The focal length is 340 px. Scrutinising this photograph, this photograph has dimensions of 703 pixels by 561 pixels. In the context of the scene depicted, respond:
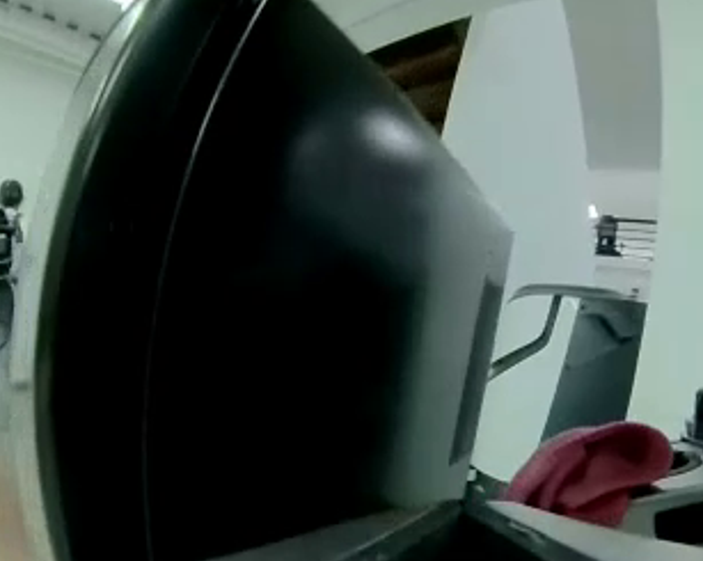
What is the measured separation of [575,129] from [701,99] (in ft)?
8.456

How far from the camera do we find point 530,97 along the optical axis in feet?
6.151

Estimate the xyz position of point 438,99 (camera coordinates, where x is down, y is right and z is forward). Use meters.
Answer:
(-1.261, 0.534, 2.239)

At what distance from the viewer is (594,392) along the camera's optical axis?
3.135 feet

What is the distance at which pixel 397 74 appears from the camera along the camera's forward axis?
2.229m

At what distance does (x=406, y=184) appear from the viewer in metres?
0.224

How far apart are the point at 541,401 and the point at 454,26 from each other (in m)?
2.122

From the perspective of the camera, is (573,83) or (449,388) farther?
(573,83)

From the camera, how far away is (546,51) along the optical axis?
79.70 inches

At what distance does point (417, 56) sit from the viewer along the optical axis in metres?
2.036

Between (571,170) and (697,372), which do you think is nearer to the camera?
(697,372)

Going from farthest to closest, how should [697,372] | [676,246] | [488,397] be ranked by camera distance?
[488,397], [676,246], [697,372]

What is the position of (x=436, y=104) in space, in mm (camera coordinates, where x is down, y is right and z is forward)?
(-1243, 528, 2276)

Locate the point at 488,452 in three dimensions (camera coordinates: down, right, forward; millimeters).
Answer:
(707, 537, 1219)

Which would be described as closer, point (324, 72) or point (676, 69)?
point (324, 72)

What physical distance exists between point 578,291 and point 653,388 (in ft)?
2.074

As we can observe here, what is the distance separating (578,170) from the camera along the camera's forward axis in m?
2.763

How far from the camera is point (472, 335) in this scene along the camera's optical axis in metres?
0.330

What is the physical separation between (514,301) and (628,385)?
57.7 cm

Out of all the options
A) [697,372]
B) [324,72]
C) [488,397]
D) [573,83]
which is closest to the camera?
[324,72]

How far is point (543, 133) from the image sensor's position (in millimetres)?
2086

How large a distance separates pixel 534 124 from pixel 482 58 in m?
0.754

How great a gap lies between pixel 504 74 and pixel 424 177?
1.871 meters
